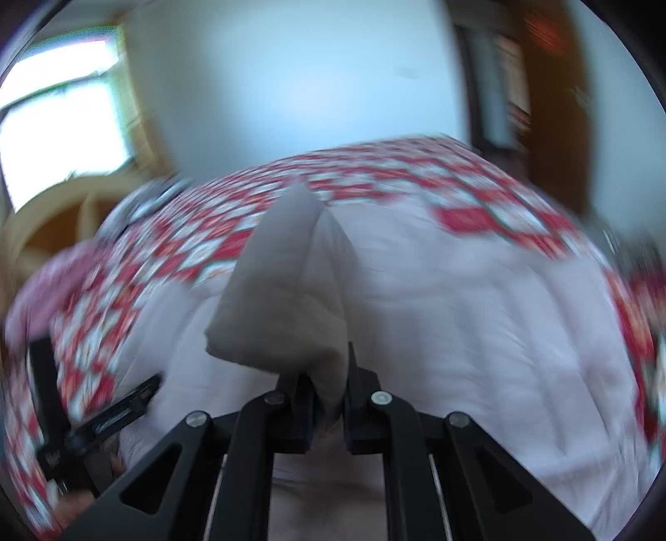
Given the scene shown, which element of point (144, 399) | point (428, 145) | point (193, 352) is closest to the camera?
point (144, 399)

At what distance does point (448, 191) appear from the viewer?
1.435ft

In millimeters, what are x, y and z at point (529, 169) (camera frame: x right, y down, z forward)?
(2087, -1189, 1793)

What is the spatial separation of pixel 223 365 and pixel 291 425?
15.8cm

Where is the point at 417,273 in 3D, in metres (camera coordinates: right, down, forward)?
(0.087, -0.011, 0.233)

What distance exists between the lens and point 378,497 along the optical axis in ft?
0.33

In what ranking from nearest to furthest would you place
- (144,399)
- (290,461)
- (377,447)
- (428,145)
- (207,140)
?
(377,447) → (290,461) → (144,399) → (428,145) → (207,140)

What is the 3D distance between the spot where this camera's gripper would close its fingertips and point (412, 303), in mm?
108

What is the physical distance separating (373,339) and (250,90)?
86.57 inches

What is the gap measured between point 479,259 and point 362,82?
6.504 feet

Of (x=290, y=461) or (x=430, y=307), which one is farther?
(x=430, y=307)

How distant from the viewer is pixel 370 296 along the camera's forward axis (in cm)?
22.2

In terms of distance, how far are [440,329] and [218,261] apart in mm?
362

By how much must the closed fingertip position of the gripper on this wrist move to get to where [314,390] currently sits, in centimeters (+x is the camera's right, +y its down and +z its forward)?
(-0.5, -0.2, -5.0)

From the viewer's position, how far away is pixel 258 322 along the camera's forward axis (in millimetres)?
82

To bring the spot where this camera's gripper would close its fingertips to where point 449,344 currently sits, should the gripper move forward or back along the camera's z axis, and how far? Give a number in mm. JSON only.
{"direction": "forward", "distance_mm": 40}

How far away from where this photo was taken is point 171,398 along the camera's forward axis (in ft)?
0.57

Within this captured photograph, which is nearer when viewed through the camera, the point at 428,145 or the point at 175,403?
the point at 175,403

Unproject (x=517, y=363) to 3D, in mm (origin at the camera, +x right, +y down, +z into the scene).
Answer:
(136, 55, 138)

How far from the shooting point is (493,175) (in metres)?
0.47

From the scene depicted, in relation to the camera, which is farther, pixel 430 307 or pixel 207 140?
pixel 207 140

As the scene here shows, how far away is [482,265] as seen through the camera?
0.22m

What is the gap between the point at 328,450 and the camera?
130 mm

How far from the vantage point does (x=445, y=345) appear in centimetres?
17.0

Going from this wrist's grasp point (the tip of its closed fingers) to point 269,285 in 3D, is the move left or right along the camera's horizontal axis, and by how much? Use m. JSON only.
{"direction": "left", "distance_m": 0.022}

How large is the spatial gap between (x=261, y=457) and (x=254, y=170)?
1242 mm

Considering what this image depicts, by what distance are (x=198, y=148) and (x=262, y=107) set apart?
689 mm
